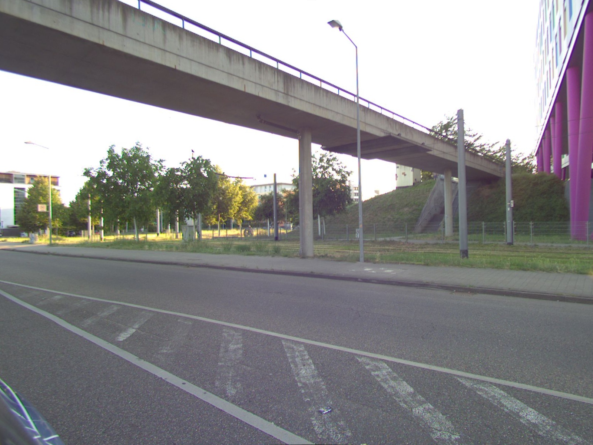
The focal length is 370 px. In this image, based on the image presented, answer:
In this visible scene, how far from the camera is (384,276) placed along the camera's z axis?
10816 millimetres

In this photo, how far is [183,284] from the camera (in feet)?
32.9

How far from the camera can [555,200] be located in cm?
3099

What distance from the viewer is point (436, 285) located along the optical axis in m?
9.15

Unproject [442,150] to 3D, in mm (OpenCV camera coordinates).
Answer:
(10384, -4967, 25697)

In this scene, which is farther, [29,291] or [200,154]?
[200,154]

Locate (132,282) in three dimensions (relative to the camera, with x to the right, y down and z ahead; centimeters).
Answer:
(-467, 166, 1080)

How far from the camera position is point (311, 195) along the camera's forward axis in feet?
56.9

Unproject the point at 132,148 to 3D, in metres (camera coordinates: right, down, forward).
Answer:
(-12.25, -5.35, 28.31)

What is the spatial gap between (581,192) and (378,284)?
19.8 m

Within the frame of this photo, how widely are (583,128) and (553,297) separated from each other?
1847 centimetres

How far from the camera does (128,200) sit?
26.0m

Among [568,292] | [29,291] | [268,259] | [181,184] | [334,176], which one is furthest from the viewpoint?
[334,176]

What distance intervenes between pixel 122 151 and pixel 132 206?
539 cm

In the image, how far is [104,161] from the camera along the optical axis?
91.9 ft

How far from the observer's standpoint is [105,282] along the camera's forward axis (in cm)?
1091

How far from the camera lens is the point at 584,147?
20924mm

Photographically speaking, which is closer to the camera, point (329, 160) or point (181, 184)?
point (181, 184)

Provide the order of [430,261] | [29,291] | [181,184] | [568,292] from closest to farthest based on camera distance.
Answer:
[568,292] → [29,291] → [430,261] → [181,184]

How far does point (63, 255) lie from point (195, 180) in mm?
8607

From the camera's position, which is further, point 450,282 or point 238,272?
point 238,272

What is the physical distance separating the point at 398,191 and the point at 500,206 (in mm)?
14376

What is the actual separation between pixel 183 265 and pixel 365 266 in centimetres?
754
